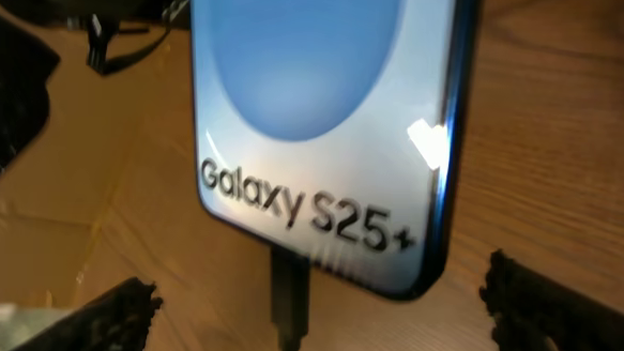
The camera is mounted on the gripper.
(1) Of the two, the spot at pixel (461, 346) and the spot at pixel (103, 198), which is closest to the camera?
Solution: Closer: the spot at pixel (461, 346)
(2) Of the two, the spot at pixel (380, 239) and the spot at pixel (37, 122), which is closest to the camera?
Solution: Closer: the spot at pixel (380, 239)
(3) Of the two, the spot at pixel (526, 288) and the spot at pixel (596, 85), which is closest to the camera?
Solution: Closer: the spot at pixel (526, 288)
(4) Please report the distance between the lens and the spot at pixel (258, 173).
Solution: It's about 8.6cm away.
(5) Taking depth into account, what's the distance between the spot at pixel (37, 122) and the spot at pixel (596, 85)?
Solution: 36.9cm or so.
